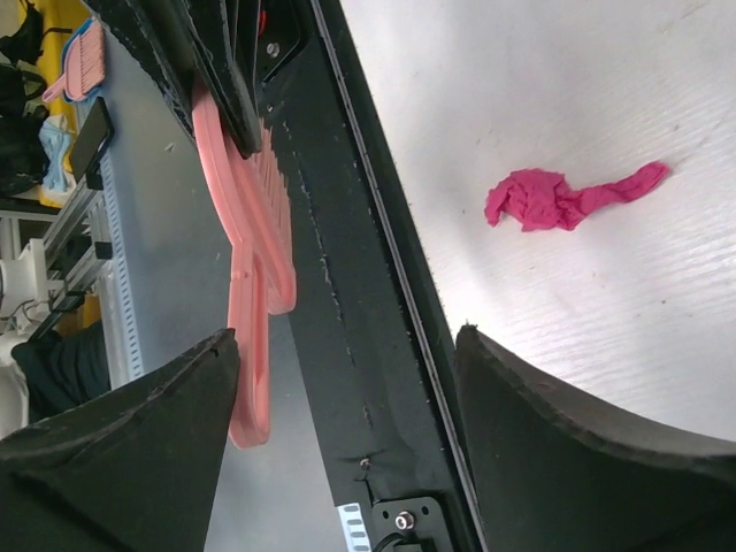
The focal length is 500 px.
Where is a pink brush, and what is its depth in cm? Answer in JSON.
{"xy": [83, 66], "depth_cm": 83.3}
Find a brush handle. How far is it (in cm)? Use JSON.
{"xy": [250, 428], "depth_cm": 15.9}
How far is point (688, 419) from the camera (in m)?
0.257
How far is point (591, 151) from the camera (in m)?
0.292
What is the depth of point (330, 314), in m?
0.441
